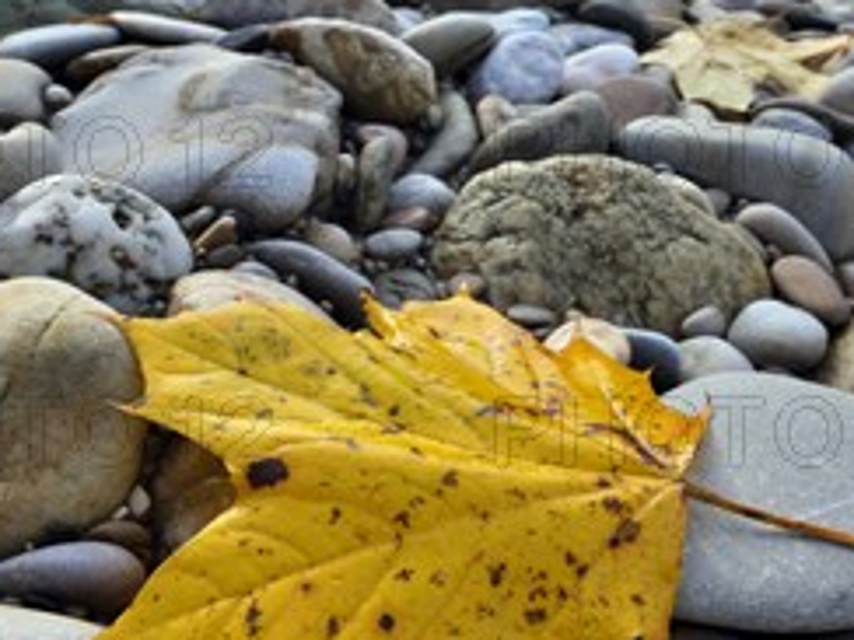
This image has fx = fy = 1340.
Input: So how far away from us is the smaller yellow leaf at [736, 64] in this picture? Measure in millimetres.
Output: about 642 millimetres
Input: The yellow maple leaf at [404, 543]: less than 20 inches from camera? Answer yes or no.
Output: yes
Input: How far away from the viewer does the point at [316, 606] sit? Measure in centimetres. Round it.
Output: about 30 centimetres
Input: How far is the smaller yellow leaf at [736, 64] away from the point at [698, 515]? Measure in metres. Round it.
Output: about 0.34 metres
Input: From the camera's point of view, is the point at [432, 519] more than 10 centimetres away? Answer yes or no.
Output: yes
